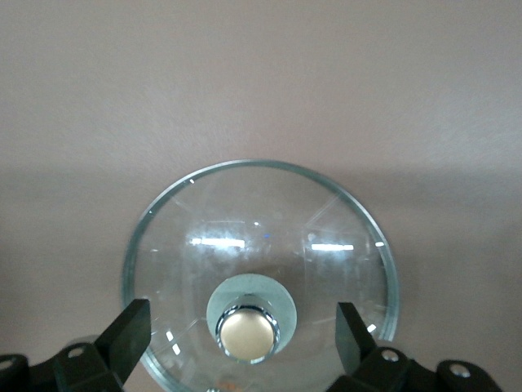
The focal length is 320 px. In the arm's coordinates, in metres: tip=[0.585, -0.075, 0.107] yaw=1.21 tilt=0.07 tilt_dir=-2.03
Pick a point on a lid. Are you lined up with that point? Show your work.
Lid: pixel (261, 237)
Where the gripper would land: (257, 271)
Offset right in the image ≈ 0.001 m
Offset up in the image ≈ 0.021 m
Image right, in the arm's axes = (cos(yaw), sin(yaw)) = (cos(1.21), sin(1.21)) = (0.353, 0.936)
Image up, in the arm's axes = (-sin(yaw), cos(yaw)) = (-0.936, 0.353)
Move = offset right × image right + offset up × image up = 0.001 × (0.353, 0.936) + 0.021 × (-0.936, 0.353) = (-0.019, 0.008) m
New position = tip + move = (0.585, -0.075) + (-0.019, 0.008) = (0.566, -0.067) m
Distance to move = √((-0.019)² + 0.008²) = 0.021 m
Lined up (within 0.02 m)? 0.021 ≥ 0.02, so no
